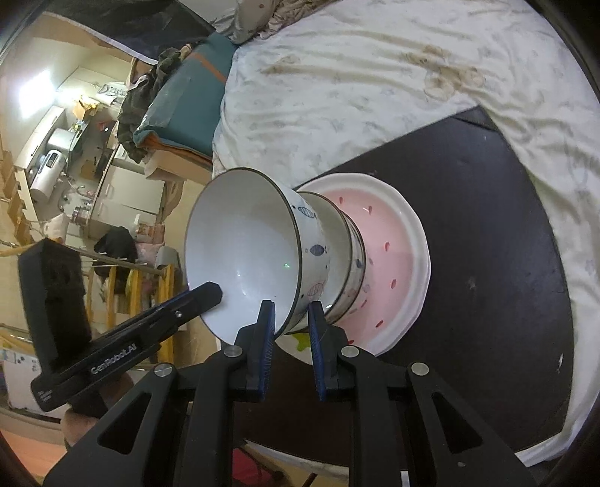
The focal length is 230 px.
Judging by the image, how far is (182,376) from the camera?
6.9 cm

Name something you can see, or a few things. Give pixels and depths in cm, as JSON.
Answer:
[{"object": "white bowl", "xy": [243, 259], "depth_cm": 17.8}, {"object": "pink strawberry-pattern plate", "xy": [389, 255], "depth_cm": 20.4}, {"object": "teal cushion", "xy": [187, 94], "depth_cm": 49.9}, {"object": "dark board", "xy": [487, 225], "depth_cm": 16.0}]

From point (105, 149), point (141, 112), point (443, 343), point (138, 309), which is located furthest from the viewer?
point (105, 149)

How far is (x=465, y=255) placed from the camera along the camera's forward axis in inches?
6.73

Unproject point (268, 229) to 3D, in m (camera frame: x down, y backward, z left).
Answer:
(-0.015, -0.173, 0.017)

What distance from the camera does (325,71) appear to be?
0.346 m

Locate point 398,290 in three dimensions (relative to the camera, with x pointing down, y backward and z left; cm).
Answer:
(3.6, -18.6, -9.4)

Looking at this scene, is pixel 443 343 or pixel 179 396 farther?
pixel 443 343

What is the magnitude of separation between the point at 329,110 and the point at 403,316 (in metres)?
0.328

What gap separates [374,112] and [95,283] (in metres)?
2.519

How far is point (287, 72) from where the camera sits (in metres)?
0.424

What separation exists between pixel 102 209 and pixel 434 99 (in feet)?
8.460

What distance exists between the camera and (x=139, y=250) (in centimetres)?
181.6

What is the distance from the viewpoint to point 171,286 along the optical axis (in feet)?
4.378

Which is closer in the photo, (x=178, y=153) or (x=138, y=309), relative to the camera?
(x=178, y=153)

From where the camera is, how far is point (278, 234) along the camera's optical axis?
0.551 feet

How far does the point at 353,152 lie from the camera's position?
0.282 metres

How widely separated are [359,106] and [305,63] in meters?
0.226
